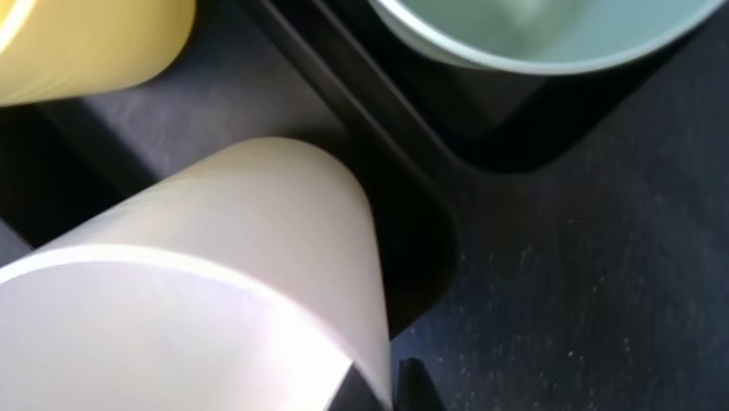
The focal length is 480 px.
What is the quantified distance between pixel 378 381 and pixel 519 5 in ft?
0.411

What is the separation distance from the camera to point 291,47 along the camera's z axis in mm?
148

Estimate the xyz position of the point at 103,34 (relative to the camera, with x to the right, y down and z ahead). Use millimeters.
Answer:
(-52, -34, 96)

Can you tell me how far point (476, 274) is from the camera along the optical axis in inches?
6.33

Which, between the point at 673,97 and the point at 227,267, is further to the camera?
the point at 673,97

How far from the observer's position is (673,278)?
0.160m

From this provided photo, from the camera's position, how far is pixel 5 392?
82 millimetres

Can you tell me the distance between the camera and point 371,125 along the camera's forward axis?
5.98 inches

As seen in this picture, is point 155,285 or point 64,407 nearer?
point 64,407

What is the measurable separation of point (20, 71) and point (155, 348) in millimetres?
62

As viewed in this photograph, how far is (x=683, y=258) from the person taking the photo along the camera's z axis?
0.520 ft

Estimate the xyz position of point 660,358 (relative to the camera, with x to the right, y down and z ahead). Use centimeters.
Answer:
(10.8, 5.6, 16.6)

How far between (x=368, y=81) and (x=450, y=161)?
37mm

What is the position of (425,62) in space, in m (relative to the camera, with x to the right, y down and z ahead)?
(0.019, -0.045, 0.149)

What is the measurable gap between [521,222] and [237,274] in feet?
0.383

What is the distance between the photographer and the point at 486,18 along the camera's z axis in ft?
0.488

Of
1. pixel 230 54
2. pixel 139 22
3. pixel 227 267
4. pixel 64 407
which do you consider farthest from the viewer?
pixel 230 54

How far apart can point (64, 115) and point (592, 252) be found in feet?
0.583

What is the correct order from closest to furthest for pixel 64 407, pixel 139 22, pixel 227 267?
pixel 227 267 → pixel 64 407 → pixel 139 22

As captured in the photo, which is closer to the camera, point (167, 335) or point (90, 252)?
point (90, 252)

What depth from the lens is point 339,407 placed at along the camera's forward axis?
0.076 meters

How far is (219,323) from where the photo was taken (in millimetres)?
122

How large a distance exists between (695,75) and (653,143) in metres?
0.024
